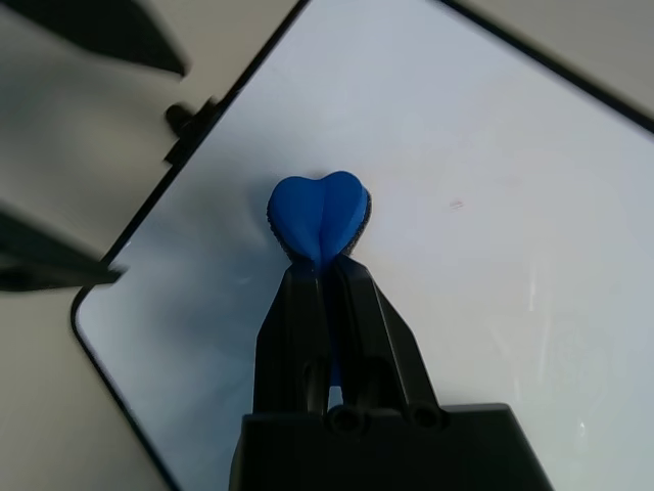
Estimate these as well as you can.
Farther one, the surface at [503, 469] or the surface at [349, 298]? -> The surface at [349, 298].
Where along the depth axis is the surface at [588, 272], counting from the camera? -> Approx. 16.5 cm.
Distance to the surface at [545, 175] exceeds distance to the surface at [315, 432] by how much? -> Approx. 10.9 cm.
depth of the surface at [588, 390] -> Approx. 15.8 cm.
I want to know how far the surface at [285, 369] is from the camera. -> Approx. 7.8 cm.
